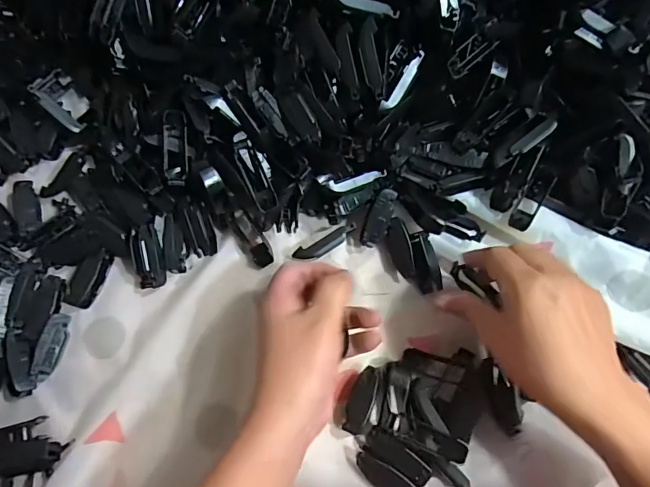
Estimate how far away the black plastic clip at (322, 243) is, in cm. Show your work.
Edges: (292, 258), (355, 226)
Real span: about 5.7 cm
Span in pixels = sqrt((355 - 292)^2 + (258 - 226)^2) = 71 px
Focal length: about 460 px
Distance = focal length * real span / span in pixels = 460 * 5.7 / 71 = 36.9 cm
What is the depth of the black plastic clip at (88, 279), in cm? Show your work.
Edges: (103, 249), (74, 306)
Real span: about 5.0 cm
Span in pixels = sqrt((103 - 74)^2 + (306 - 249)^2) = 64 px
Distance = focal length * real span / span in pixels = 460 * 5.0 / 64 = 35.9 cm
